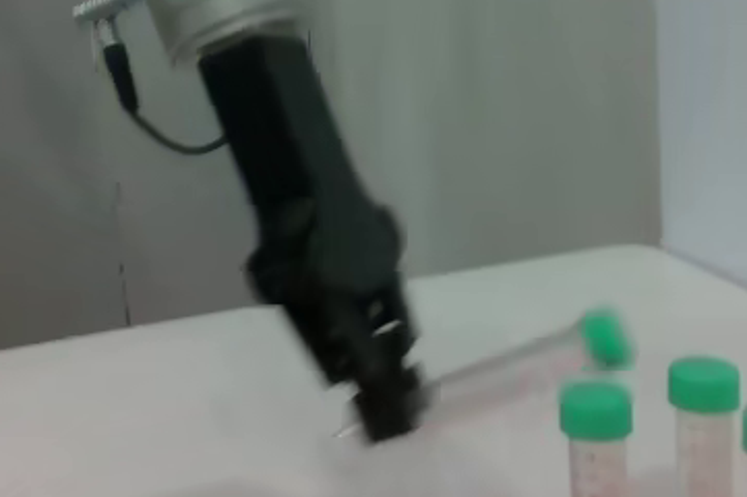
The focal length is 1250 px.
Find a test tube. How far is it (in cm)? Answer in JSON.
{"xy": [592, 406], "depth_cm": 40.4}
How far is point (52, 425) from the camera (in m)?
0.77
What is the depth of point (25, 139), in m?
2.13
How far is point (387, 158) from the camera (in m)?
1.87
